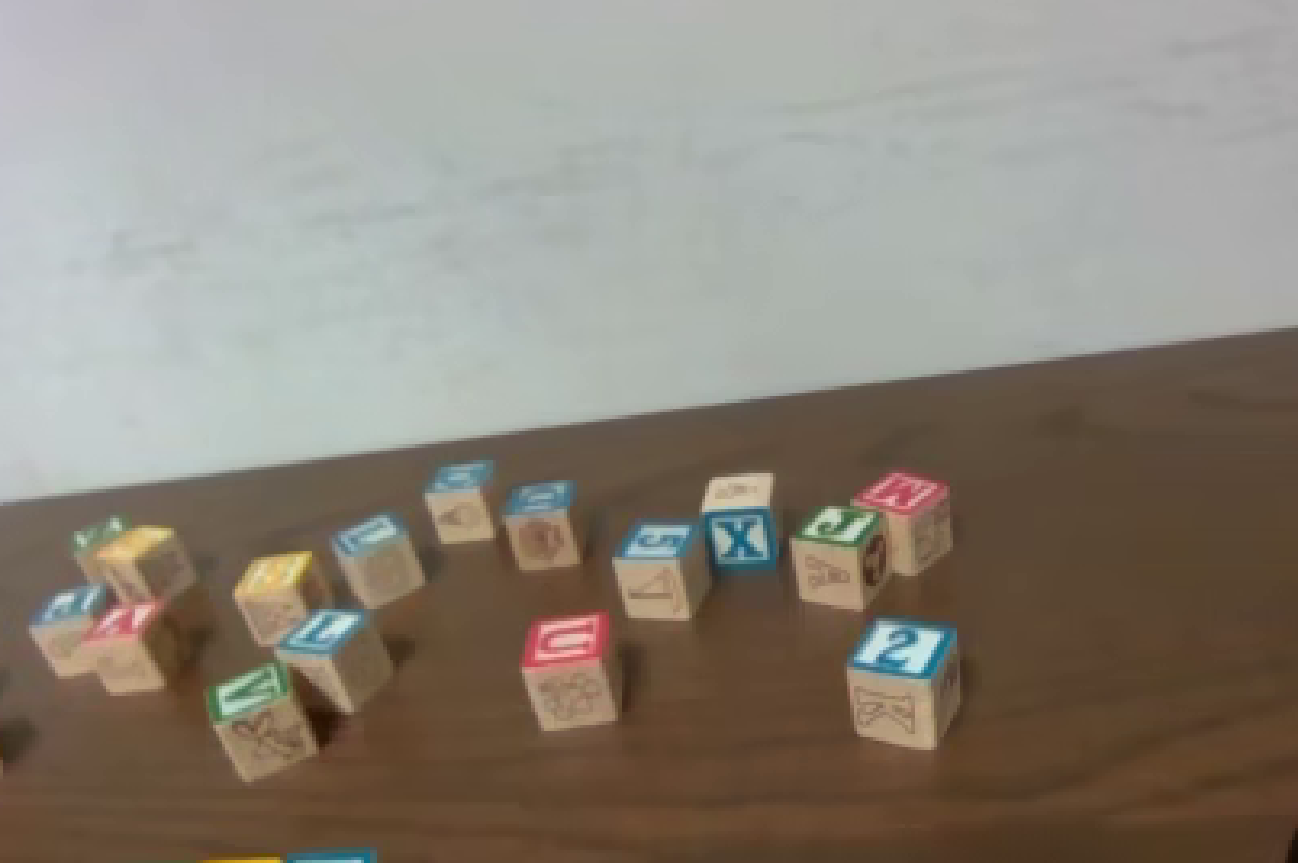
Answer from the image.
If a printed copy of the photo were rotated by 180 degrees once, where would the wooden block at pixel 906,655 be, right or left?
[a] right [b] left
b
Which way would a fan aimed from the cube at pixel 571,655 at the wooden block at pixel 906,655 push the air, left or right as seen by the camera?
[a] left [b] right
b
